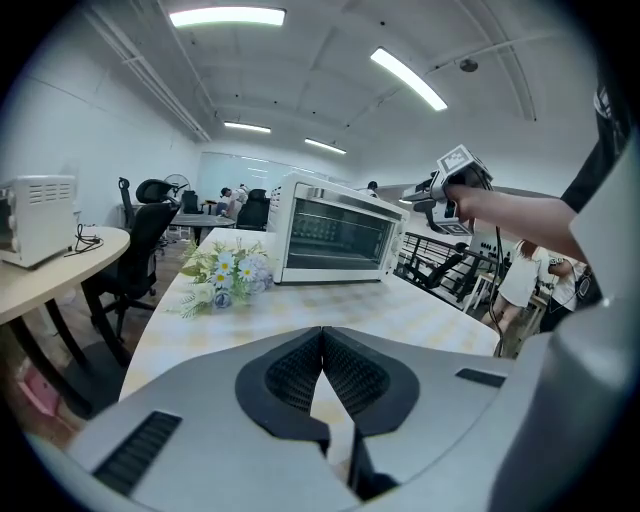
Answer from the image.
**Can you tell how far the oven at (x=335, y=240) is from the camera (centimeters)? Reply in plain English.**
The camera sees the oven at (x=335, y=240) at a depth of 41.0 cm.

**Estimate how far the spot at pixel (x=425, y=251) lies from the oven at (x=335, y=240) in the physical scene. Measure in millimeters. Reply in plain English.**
The direct distance between the oven at (x=335, y=240) and the spot at pixel (x=425, y=251) works out to 3897 mm.

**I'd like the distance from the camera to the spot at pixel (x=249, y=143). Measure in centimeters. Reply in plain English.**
Relative to the camera, the spot at pixel (x=249, y=143) sits at a depth of 396.0 cm.

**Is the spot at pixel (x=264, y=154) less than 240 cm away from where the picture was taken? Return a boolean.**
False

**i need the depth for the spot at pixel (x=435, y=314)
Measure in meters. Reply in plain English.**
From where the picture was taken, the spot at pixel (x=435, y=314) is about 0.397 m away.

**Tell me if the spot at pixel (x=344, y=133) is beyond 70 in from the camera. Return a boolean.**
True

